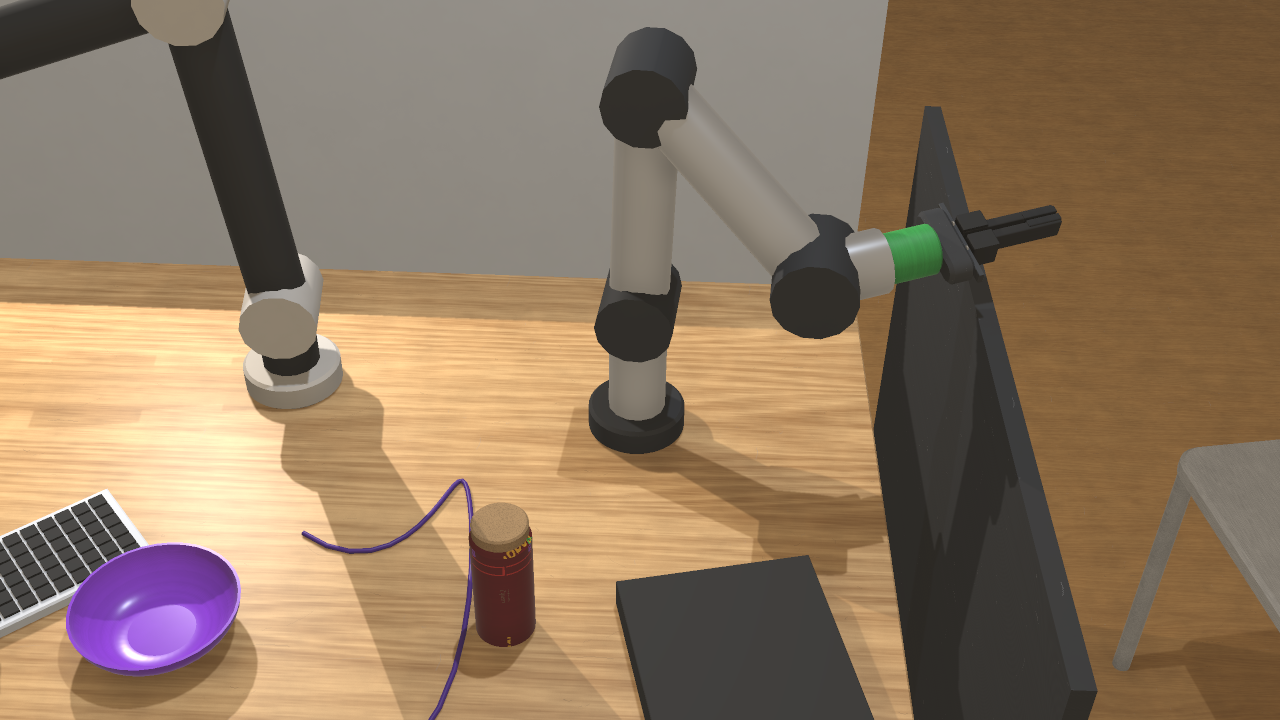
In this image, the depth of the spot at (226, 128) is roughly 1.51 m.
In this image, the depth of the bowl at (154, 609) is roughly 1.47 m.
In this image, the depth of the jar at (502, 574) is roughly 1.38 m.
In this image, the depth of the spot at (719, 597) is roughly 1.46 m.
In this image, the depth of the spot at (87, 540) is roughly 1.53 m.
